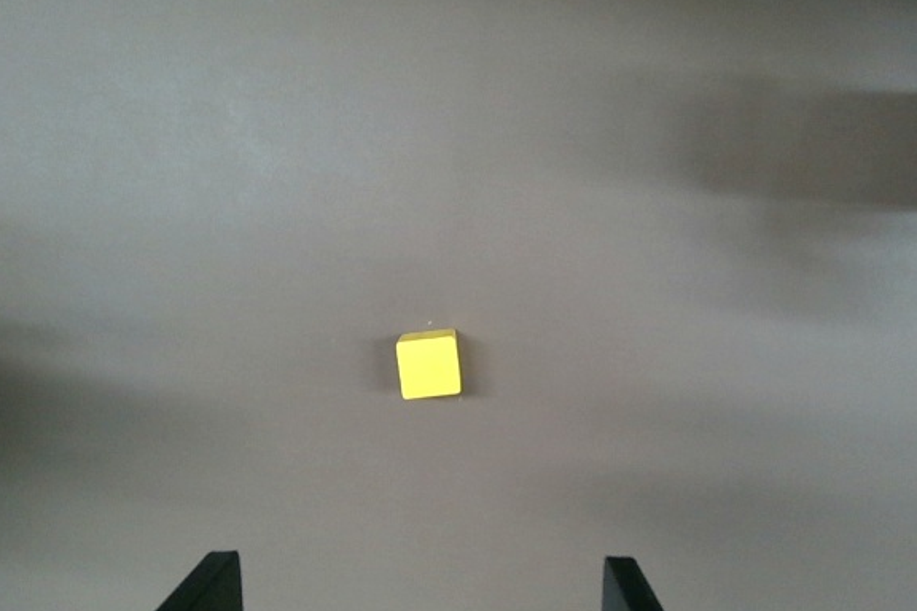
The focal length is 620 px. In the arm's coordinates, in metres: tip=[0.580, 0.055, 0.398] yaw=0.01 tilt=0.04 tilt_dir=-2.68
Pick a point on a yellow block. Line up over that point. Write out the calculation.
Yellow block: at (427, 354)
Going straight down, the gripper lands at: (470, 353)
Gap right in the image ≈ -0.034 m
Gap up in the image ≈ 0.007 m
Image right, in the arm's axes = (cos(yaw), sin(yaw)) = (cos(0.01), sin(0.01)) = (1.000, 0.010)
Image up, in the arm's axes = (-sin(yaw), cos(yaw)) = (-0.010, 1.000)
Move = gap right × image right + gap up × image up = -0.034 × (1.000, 0.010) + 0.007 × (-0.010, 1.000) = (-0.034, 0.007) m
New position = tip + move = (0.580, 0.055) + (-0.034, 0.007) = (0.546, 0.062) m
Distance to move = √((-0.034)² + 0.007²) = 0.035 m
Lined up before the move (within 0.02 m)? 0.035 ≥ 0.02, so no
